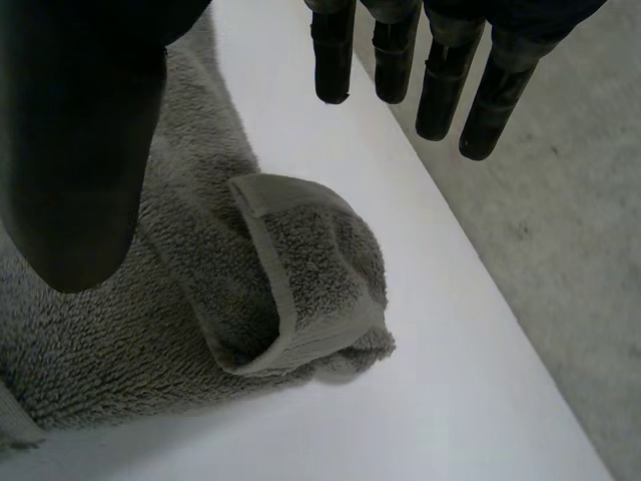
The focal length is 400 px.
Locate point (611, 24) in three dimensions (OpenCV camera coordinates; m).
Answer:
(0.382, -0.276, 0.509)

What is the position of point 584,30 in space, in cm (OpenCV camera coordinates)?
(36.1, -27.9, 52.8)

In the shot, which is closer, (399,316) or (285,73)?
(399,316)

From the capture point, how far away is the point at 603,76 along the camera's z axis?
1.689ft

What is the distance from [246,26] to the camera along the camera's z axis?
537 millimetres

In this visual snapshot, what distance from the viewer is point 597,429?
0.523m

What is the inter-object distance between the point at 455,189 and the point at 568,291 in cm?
22.1

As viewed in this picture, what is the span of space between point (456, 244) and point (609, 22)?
347mm

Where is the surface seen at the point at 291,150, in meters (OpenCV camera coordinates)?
(-0.028, -0.096, 0.441)

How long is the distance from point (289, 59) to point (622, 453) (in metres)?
0.692

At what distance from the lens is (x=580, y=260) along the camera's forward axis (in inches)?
21.02

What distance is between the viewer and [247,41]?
1.692 feet

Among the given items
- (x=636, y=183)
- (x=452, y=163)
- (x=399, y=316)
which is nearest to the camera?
(x=399, y=316)

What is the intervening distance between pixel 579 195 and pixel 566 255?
0.083 meters

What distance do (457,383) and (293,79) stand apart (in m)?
0.429

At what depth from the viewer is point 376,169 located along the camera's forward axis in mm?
552

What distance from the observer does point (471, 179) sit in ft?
2.060

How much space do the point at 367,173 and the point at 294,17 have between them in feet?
1.129

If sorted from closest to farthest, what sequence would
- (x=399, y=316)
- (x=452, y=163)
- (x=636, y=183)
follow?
(x=399, y=316), (x=636, y=183), (x=452, y=163)

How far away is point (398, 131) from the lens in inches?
27.03

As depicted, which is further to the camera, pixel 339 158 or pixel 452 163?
pixel 452 163

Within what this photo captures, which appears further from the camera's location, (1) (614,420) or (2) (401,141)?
(2) (401,141)

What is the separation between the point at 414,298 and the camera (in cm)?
43.7
